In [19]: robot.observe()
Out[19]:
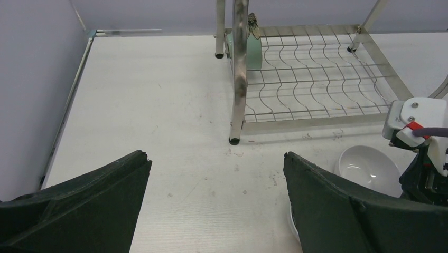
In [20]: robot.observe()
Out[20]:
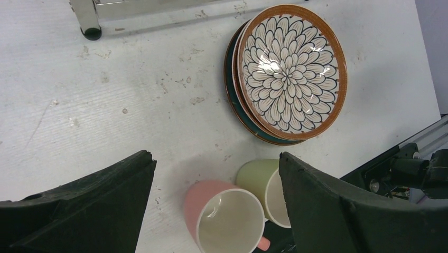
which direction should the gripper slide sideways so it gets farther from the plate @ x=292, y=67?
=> left
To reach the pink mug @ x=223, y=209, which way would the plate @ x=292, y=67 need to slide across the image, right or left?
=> left
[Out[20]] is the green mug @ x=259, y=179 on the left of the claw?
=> no
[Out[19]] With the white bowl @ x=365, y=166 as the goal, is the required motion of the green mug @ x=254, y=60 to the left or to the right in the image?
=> right
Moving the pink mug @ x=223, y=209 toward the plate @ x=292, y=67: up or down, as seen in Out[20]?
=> up
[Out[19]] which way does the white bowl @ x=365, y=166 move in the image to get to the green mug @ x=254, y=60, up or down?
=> up
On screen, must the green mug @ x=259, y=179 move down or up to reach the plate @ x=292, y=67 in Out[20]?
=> up
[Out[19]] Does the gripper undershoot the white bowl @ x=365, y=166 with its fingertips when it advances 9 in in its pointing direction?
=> no
